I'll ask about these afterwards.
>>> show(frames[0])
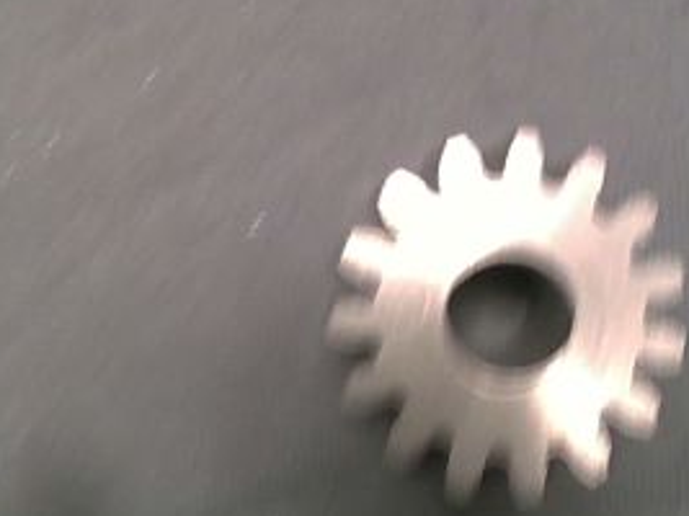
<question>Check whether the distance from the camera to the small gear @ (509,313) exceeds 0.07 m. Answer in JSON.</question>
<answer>{"estimate": true}</answer>
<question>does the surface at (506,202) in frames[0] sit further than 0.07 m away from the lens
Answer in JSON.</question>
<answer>{"estimate": true}</answer>
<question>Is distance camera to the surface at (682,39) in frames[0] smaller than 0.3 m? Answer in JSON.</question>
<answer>{"estimate": true}</answer>
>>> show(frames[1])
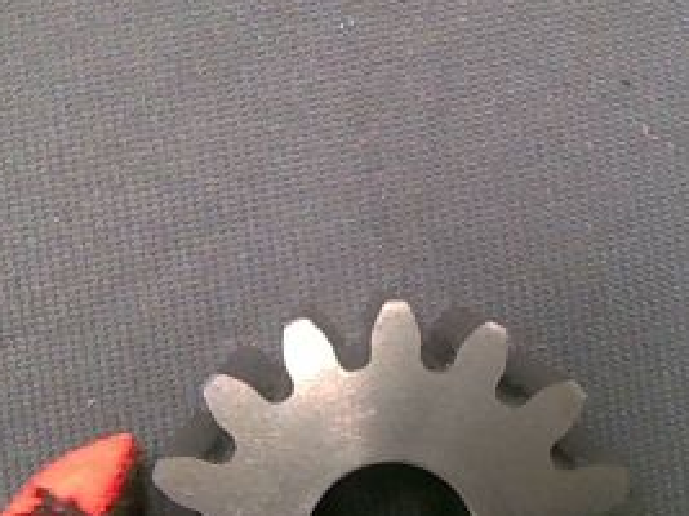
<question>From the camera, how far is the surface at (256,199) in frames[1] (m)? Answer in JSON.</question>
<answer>{"estimate_m": 0.107}</answer>
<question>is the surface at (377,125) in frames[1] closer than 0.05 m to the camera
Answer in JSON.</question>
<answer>{"estimate": false}</answer>
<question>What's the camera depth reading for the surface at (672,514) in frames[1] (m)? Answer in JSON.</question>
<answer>{"estimate_m": 0.108}</answer>
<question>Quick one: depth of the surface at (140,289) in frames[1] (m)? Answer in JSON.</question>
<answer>{"estimate_m": 0.107}</answer>
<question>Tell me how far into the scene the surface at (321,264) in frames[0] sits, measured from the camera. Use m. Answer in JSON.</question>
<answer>{"estimate_m": 0.136}</answer>
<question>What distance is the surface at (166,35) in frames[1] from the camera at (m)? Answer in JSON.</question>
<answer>{"estimate_m": 0.106}</answer>
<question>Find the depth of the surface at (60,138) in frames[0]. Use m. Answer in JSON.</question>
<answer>{"estimate_m": 0.135}</answer>
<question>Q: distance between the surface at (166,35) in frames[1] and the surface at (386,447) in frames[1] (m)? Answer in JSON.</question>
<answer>{"estimate_m": 0.051}</answer>
